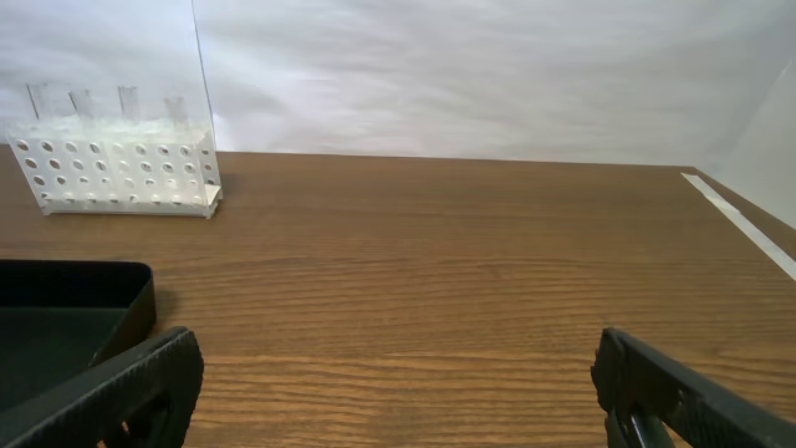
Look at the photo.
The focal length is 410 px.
Q: Which direction on screen, down or up, brings the tray at (76, 304) to the white perforated rack at (108, 167)?
A: up
Q: Relative to the tray at (76, 304), is the gripper on the right or the left in this photo?
A: right
Q: Relative to the white perforated rack at (108, 167), is the gripper on the right? Write 1 for yes and 0 for no.
A: 1
